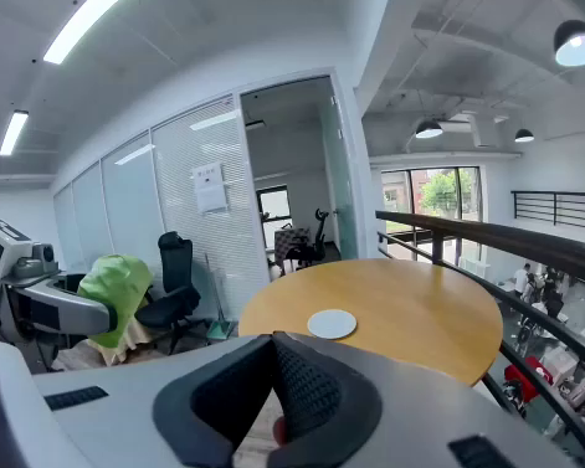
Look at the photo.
1. What's the camera depth reading for the spot at (409,200) in meters? Answer in JSON.
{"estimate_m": 4.85}
2. Tell me how far into the scene the spot at (290,122) sits, measured from the camera. I need it in meters. Answer in JSON.
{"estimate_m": 4.07}
3. Please compute the straight-line distance between the spot at (213,250) and the spot at (251,147). I need it in meters. Answer in JSON.
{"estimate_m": 3.32}
